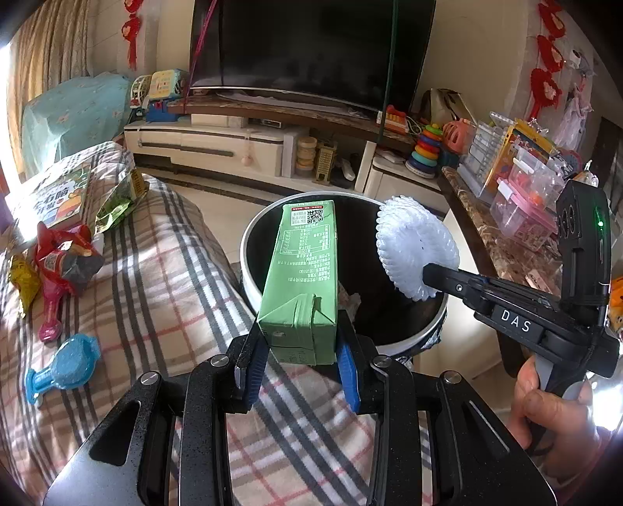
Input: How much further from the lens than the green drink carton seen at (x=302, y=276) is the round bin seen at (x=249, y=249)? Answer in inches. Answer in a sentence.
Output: My estimate is 4.0 inches.
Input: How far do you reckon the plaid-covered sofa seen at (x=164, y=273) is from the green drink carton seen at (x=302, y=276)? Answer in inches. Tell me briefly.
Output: Just about 6.1 inches.
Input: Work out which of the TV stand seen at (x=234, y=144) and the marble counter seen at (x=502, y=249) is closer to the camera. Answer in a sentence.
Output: It's the marble counter.
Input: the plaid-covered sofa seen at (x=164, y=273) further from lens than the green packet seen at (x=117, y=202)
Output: nope
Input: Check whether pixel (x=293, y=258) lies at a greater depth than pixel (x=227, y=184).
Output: nope
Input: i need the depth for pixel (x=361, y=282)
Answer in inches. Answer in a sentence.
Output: It's roughly 13.5 inches from the lens.
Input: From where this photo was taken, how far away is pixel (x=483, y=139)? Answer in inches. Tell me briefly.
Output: 18.7 inches or so.
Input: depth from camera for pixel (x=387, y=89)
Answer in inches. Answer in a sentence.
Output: The camera is 29.5 inches from pixel (x=387, y=89).
